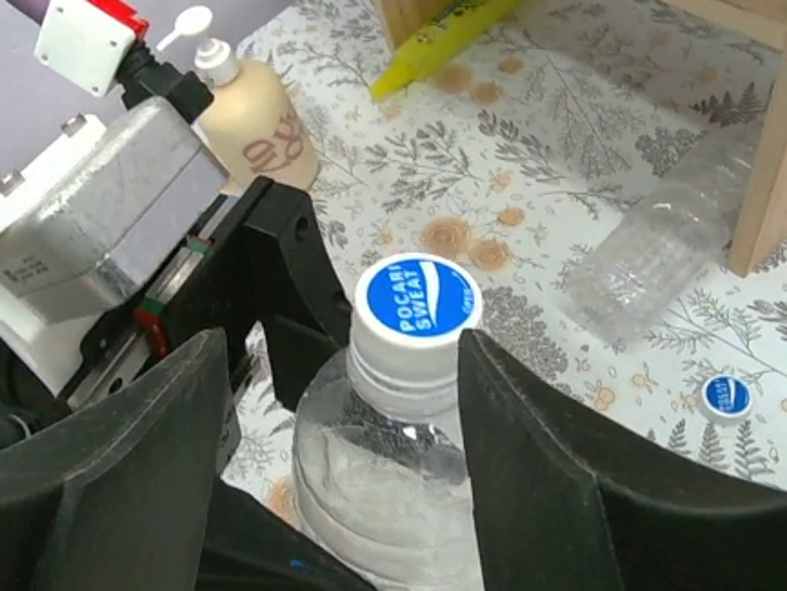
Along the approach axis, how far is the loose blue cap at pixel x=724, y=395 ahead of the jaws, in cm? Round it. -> 14
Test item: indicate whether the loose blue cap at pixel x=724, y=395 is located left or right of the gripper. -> right
